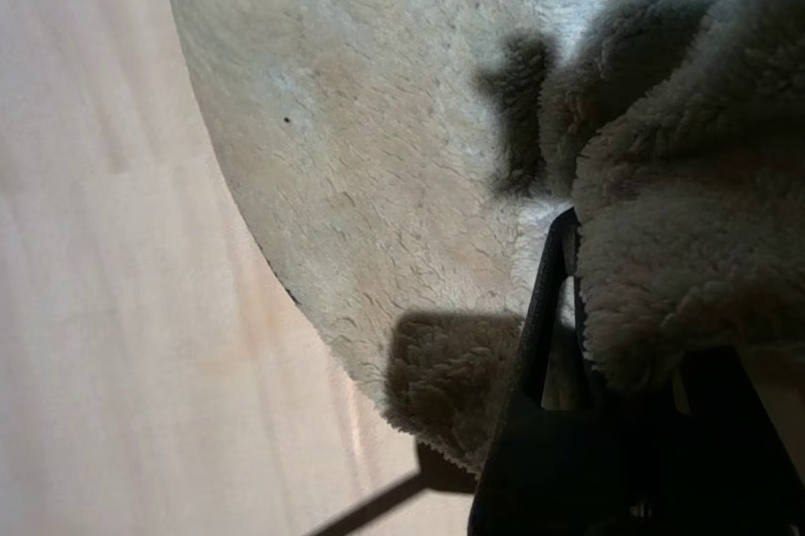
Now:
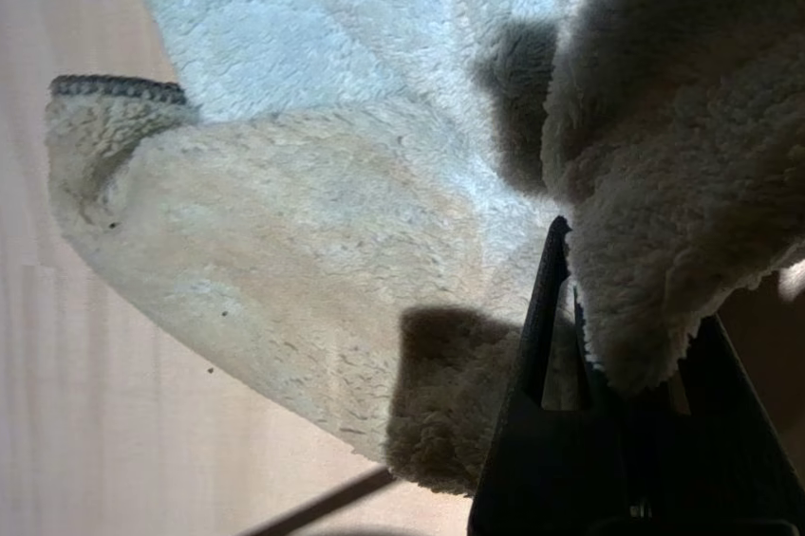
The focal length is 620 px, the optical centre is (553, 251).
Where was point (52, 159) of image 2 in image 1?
out of view
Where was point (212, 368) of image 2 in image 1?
out of view
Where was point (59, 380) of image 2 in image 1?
out of view
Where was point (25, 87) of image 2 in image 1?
out of view
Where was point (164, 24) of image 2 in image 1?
out of view
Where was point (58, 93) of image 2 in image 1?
out of view
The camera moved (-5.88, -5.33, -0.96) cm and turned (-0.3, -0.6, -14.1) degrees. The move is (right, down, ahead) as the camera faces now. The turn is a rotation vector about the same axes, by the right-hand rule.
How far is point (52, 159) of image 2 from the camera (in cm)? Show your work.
Same point in image 1: out of view, so can't triangulate
Depth ≈ 15.8 cm
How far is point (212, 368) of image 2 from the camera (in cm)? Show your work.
Same point in image 1: out of view, so can't triangulate
Depth ≈ 17.8 cm
